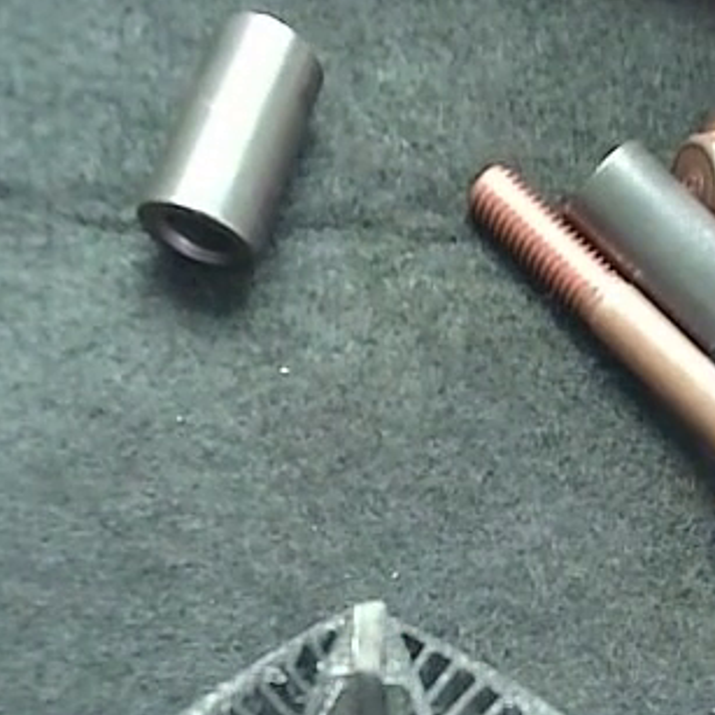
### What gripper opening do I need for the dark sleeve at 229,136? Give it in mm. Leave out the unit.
18

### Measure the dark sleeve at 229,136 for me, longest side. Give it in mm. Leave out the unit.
37

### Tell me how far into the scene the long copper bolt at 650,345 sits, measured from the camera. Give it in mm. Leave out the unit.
164

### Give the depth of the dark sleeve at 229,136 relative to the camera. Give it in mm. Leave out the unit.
149

